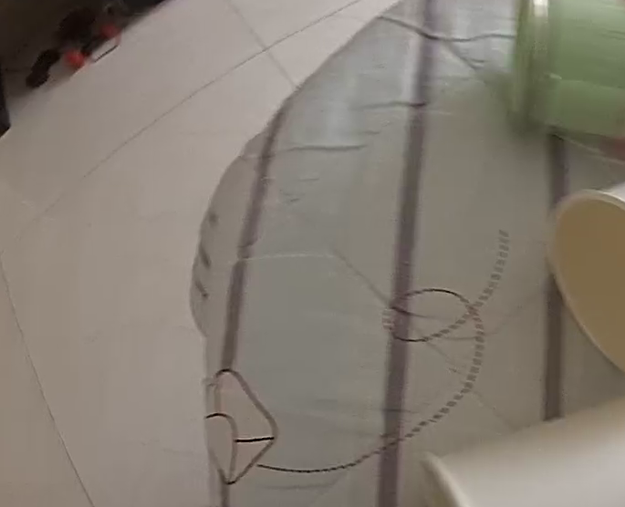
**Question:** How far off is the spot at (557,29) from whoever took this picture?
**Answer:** 7.9 inches.

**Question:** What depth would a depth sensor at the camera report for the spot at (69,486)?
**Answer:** 38.1 inches.

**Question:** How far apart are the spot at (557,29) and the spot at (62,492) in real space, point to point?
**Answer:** 43.8 inches.

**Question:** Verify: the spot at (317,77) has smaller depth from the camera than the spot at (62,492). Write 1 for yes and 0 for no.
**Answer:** 1

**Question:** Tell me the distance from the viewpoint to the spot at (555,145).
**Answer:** 9.3 inches.

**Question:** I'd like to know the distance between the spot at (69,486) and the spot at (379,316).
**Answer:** 39.1 inches.

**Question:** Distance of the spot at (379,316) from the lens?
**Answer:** 8.8 inches.

